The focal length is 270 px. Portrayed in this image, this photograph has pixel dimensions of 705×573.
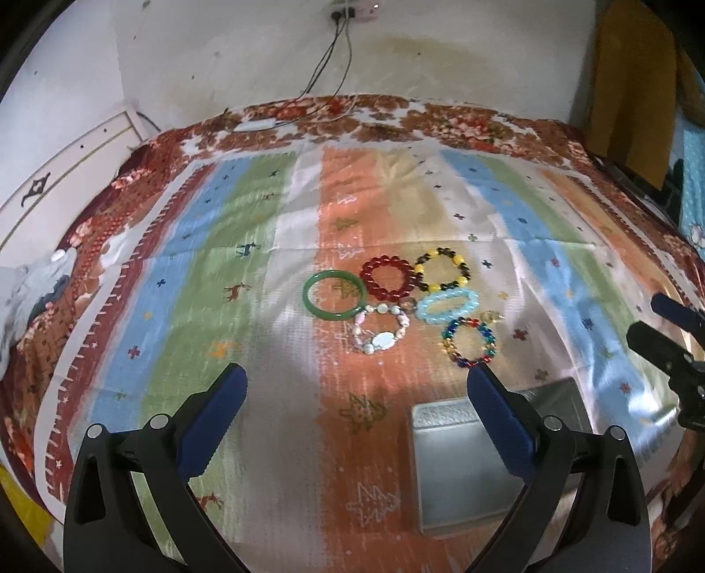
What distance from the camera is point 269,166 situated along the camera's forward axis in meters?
0.55

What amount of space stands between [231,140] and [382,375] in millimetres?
822

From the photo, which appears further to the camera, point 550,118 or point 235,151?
point 550,118

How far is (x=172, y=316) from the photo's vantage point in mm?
277

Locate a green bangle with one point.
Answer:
(334,294)

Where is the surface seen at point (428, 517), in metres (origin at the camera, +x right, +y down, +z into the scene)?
(0.055, 0.173, 0.148)

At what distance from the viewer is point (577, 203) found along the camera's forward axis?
1.722ft

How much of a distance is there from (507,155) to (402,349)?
2.563 feet

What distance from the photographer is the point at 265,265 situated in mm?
337

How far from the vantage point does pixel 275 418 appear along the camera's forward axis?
0.20 meters

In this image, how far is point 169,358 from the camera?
0.24 m

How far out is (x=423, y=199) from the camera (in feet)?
1.48

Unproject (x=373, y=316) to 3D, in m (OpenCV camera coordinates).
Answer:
(0.017, 0.027, 0.288)

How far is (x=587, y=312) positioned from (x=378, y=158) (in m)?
0.53

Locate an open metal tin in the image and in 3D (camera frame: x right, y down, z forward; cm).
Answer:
[458, 467], at (8.3, 14.5, 17.7)

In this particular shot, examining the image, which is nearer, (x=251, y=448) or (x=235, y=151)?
(x=251, y=448)

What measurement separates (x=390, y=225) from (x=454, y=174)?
26.6 centimetres

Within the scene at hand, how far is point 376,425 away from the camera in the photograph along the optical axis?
0.687 ft

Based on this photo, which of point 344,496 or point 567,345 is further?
point 567,345

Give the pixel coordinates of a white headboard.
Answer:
[57, 189]

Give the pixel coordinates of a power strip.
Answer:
[352,11]
